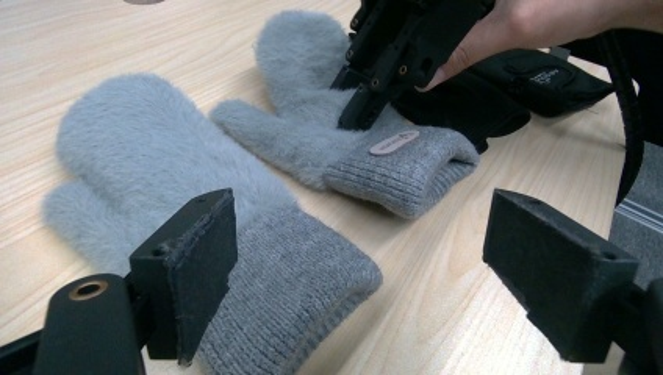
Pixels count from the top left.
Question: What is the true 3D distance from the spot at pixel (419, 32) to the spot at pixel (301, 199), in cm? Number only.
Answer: 11.8

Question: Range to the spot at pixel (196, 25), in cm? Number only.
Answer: 36.5

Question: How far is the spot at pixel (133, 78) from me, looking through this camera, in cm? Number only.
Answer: 22.3

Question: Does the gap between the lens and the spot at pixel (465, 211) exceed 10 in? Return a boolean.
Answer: false

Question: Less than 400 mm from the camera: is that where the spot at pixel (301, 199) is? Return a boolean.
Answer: true

